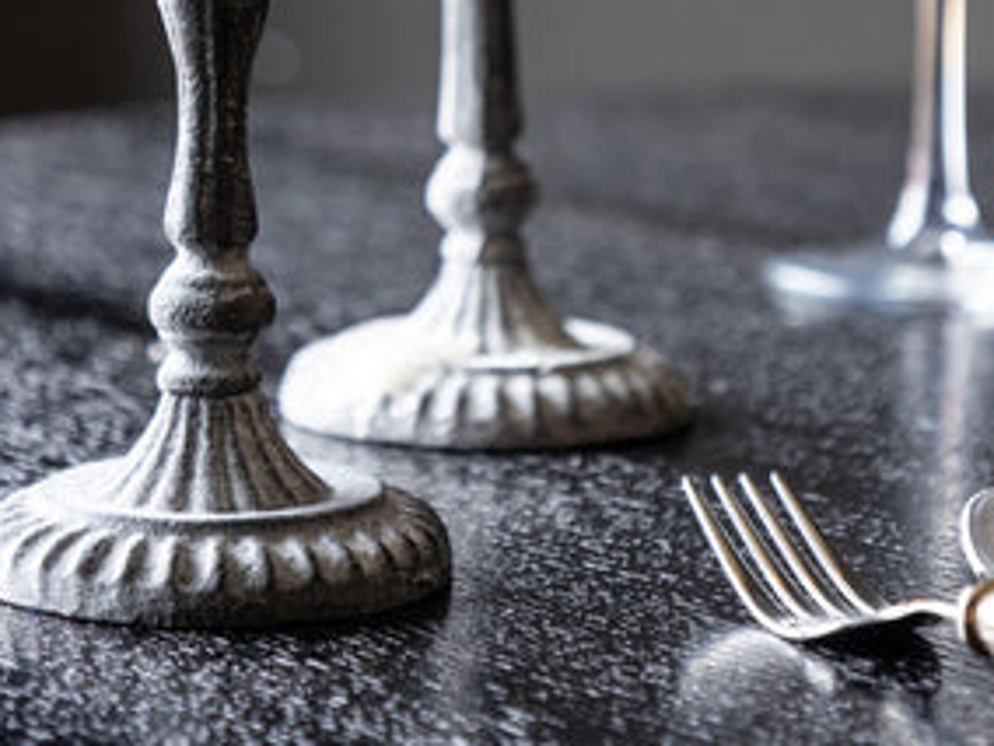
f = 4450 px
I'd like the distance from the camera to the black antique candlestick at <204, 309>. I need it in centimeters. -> 80.6
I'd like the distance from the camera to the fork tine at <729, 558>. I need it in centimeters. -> 82.0
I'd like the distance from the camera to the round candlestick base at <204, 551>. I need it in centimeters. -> 78.9
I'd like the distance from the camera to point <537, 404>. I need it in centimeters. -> 93.7
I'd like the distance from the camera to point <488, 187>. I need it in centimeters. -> 96.5
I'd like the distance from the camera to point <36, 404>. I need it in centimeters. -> 96.6
